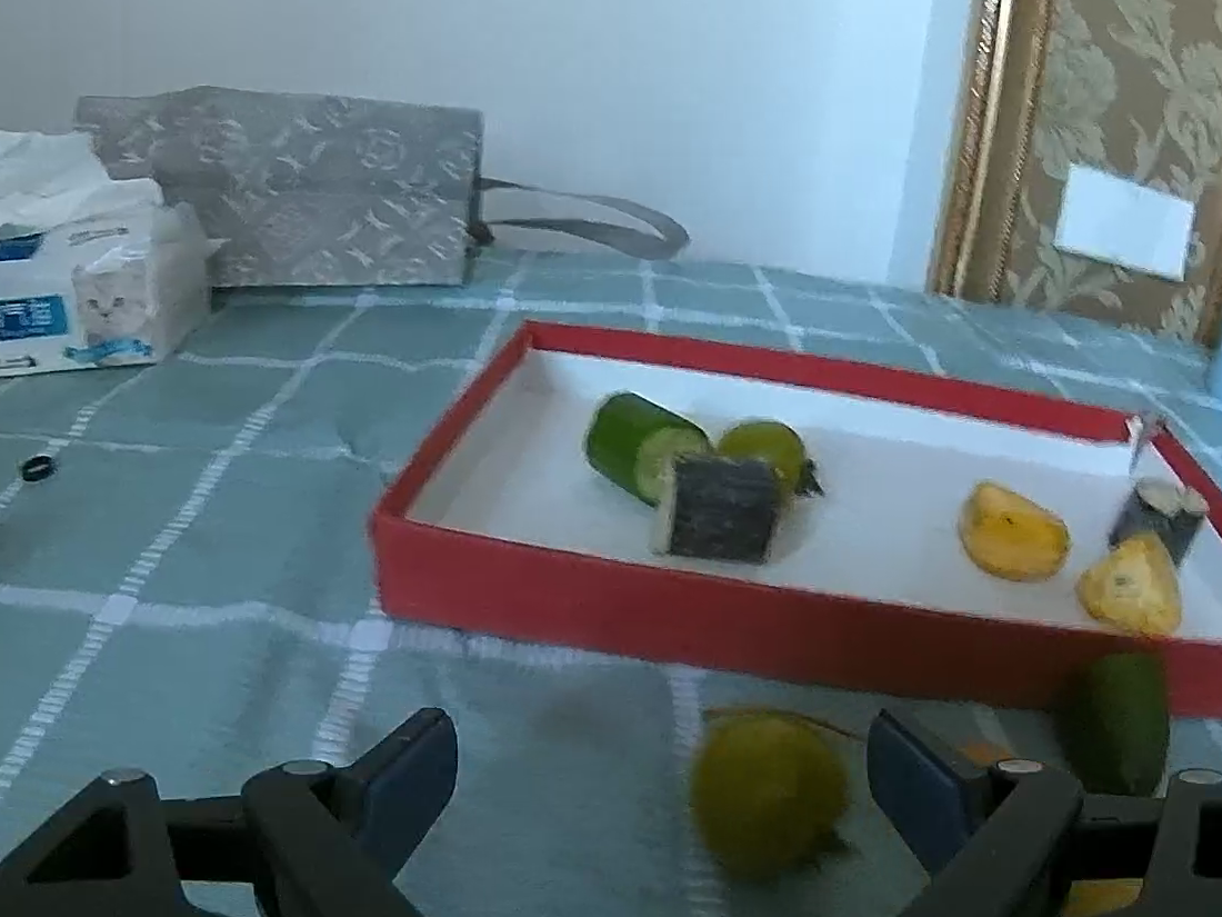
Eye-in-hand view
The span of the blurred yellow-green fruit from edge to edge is 0.035 meters.
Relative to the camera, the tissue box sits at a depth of 0.342 meters.
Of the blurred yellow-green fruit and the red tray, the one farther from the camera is the red tray.
